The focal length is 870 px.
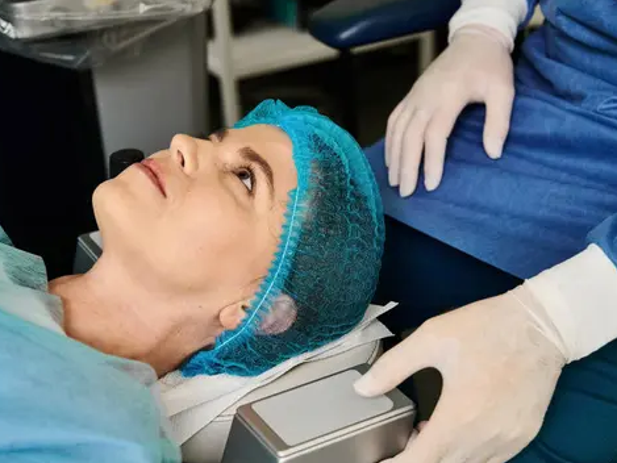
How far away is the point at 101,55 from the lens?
153 centimetres

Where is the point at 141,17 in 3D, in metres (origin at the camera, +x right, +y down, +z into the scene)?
(-0.29, -0.37, 1.51)

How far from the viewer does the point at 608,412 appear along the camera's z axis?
0.94 metres

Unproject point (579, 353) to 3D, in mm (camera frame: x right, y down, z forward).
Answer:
(299, 134, 945)

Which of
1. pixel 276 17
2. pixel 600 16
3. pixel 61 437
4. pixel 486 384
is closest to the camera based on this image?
pixel 61 437

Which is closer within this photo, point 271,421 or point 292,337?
point 271,421

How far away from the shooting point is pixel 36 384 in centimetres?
77

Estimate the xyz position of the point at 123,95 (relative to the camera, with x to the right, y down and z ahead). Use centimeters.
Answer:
(-35, -26, 164)

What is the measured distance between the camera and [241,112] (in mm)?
2787

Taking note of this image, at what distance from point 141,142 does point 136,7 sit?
0.94ft

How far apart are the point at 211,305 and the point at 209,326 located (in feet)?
0.10

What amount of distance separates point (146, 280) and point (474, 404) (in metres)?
0.39

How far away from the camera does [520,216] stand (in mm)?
1167

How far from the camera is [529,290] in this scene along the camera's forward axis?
3.11 feet

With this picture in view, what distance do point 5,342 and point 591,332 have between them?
599mm

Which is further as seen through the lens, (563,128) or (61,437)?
(563,128)

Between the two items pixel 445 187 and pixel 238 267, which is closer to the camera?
pixel 238 267

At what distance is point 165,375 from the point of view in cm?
104

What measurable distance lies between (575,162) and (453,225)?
185 millimetres

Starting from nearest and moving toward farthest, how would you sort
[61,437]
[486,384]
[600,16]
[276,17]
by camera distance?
[61,437] → [486,384] → [600,16] → [276,17]

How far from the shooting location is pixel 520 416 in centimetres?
89

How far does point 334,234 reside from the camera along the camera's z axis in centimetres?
100

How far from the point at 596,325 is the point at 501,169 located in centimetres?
34
